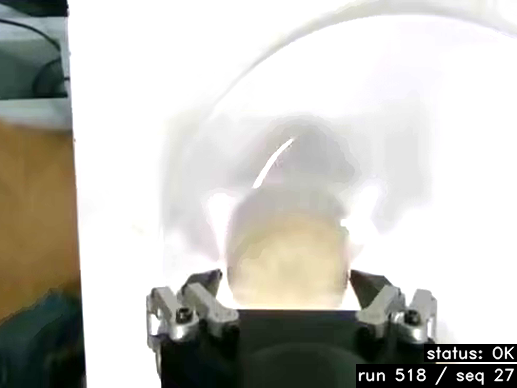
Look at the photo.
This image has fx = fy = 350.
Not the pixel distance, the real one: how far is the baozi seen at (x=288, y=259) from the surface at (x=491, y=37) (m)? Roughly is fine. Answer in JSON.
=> {"result_m": 0.19}
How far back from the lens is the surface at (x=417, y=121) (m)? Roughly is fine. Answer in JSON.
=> {"result_m": 0.23}
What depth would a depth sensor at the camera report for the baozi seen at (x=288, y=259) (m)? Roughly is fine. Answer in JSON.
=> {"result_m": 0.24}
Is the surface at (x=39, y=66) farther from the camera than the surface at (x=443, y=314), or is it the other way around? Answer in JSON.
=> {"result": "surface at (x=39, y=66)"}
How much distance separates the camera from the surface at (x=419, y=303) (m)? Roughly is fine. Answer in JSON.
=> {"result_m": 0.16}
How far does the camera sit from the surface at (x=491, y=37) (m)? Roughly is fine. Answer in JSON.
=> {"result_m": 0.21}
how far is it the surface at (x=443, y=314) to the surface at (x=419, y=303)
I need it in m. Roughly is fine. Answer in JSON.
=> {"result_m": 0.10}
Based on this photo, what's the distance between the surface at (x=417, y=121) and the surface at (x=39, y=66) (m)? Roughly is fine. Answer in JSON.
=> {"result_m": 0.88}
